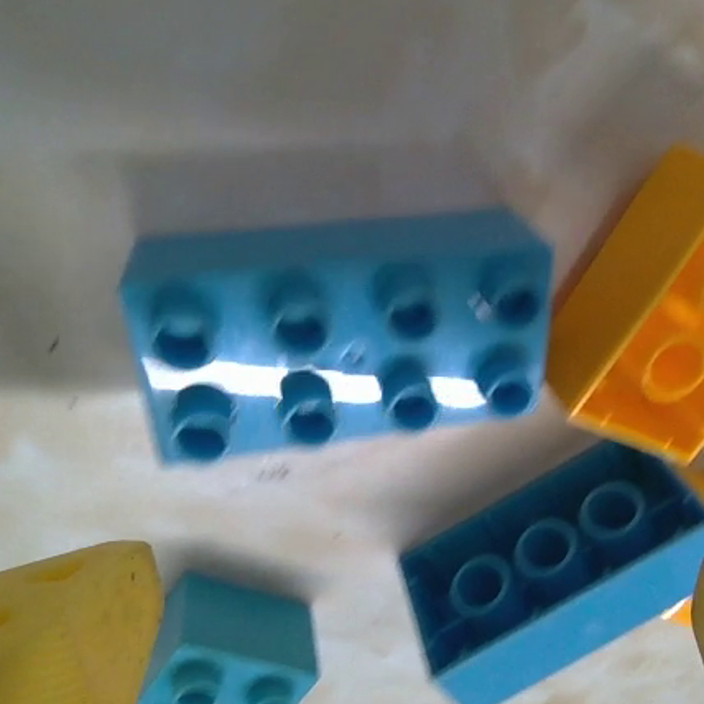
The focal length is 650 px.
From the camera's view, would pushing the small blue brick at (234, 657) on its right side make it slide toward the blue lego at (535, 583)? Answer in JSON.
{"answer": "no"}
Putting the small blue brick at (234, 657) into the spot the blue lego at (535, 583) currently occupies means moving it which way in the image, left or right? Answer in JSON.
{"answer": "right"}
